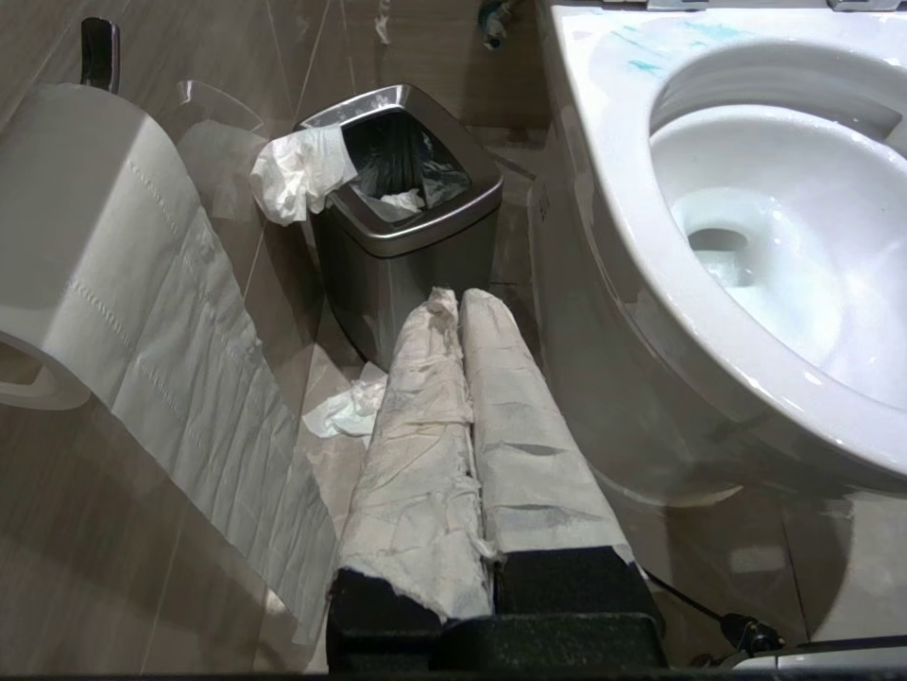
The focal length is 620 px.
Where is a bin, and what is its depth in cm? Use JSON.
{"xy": [394, 252], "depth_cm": 64.2}
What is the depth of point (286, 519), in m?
0.46
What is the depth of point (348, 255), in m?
0.69
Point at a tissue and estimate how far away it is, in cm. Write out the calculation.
Position in the image: (302, 166)
Opposite edges: (252, 193), (350, 157)
Apparent size = sqrt((350 - 252)^2 + (193 - 157)^2) = 104 px
Actual size: about 10.7 cm
Depth = focal length * actual size / apparent size = 620 * 10.7 / 104 = 63.8 cm
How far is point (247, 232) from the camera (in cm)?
62.5
